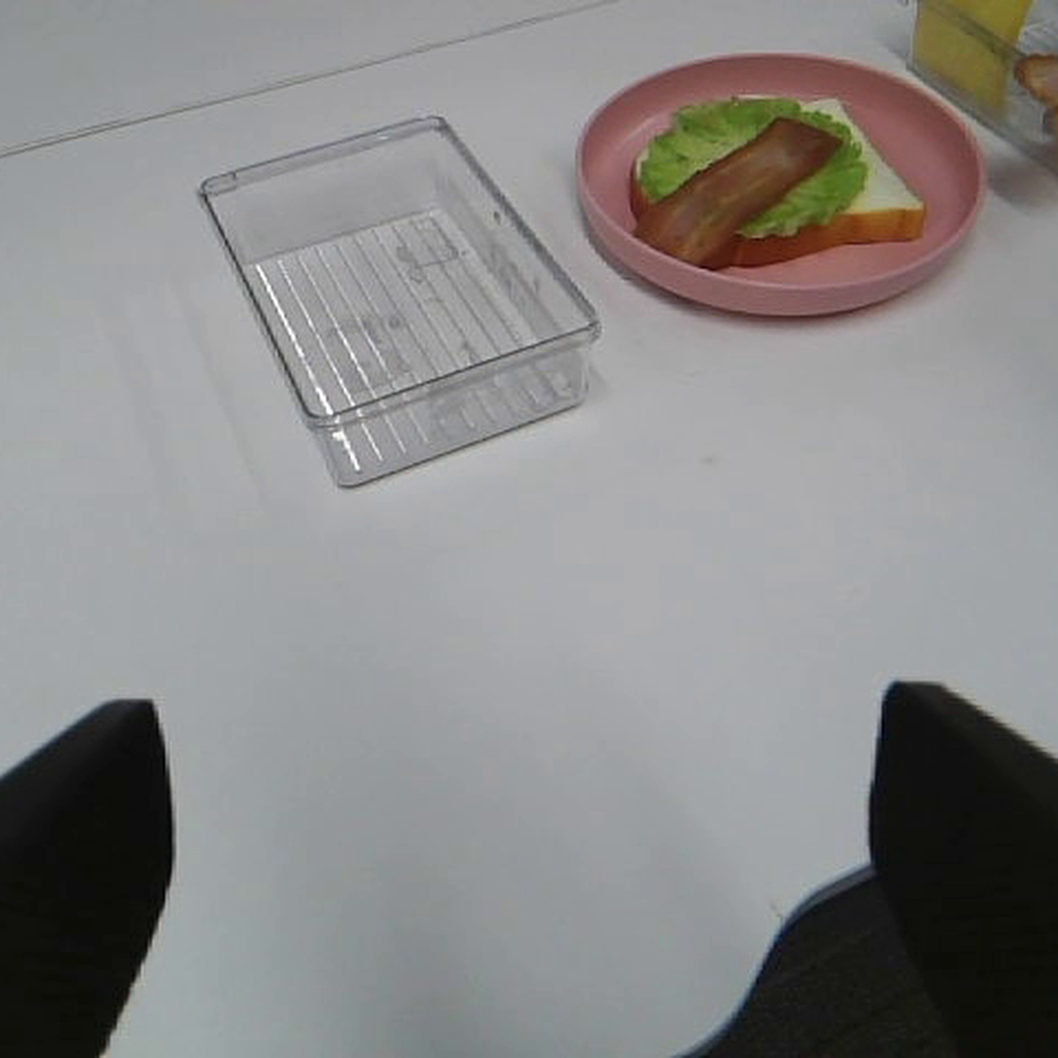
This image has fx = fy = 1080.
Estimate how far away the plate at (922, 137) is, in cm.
54.0
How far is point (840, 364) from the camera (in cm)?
50.7
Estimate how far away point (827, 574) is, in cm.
42.9
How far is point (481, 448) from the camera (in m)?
0.483
